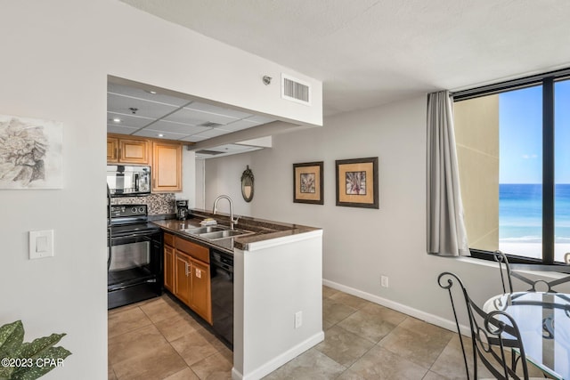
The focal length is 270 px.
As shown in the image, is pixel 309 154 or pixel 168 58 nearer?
pixel 168 58

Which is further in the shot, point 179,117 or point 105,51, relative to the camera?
point 179,117

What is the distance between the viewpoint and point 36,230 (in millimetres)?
1248

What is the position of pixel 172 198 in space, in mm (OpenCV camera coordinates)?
(-1824, 130, 4398)

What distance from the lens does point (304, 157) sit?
4.34 meters

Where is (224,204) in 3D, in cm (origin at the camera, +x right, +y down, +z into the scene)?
(-146, 35, 660)

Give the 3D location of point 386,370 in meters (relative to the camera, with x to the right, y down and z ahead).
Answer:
(0.81, 1.44, 2.17)

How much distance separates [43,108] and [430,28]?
2183 millimetres

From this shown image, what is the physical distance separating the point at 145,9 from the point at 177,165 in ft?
9.80

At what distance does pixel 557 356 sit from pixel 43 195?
2.53 m

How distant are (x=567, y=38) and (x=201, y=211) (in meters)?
4.24

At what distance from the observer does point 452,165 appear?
8.93 ft

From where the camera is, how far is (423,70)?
7.72ft

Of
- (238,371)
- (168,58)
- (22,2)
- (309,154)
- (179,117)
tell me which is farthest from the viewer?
(309,154)

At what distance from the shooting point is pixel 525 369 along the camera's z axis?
1.16 metres

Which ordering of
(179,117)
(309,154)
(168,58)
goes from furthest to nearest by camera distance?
1. (309,154)
2. (179,117)
3. (168,58)

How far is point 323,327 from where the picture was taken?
9.25 ft

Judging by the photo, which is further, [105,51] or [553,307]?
[553,307]

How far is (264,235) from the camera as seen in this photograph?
234 cm

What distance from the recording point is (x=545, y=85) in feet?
7.81

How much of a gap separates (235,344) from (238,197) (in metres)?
3.96

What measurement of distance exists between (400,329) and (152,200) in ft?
12.2

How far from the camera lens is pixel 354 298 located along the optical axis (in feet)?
11.7
